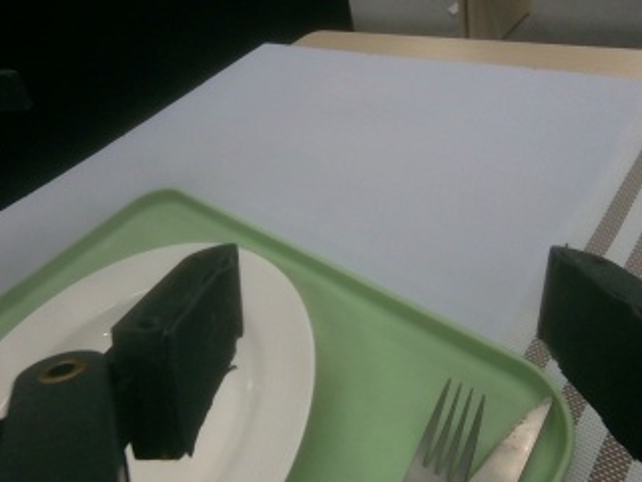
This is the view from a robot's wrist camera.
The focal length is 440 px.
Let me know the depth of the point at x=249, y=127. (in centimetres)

47.0cm

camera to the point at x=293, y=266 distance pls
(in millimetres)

304mm

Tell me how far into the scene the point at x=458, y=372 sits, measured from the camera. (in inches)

8.5in

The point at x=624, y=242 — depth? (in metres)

0.244m

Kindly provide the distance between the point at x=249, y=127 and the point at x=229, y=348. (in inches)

16.2in

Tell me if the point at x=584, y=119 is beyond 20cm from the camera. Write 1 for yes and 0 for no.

1

